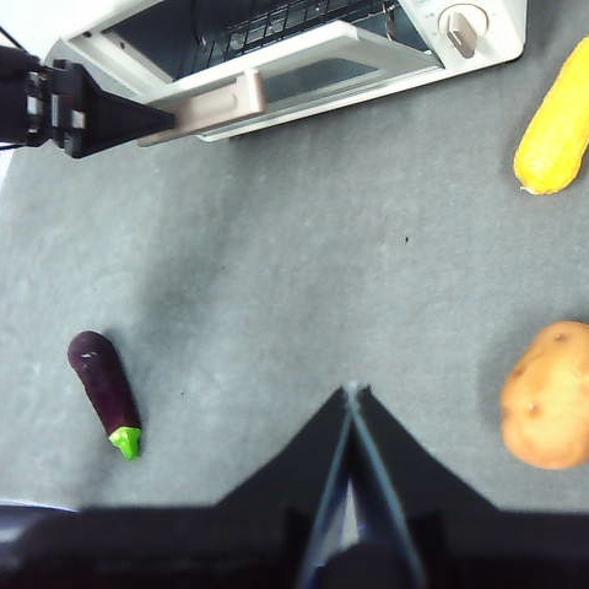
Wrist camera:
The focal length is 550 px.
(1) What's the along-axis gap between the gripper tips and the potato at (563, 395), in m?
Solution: 0.163
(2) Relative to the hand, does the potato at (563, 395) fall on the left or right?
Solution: right
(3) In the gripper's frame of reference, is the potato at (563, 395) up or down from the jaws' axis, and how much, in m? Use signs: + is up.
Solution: -0.100
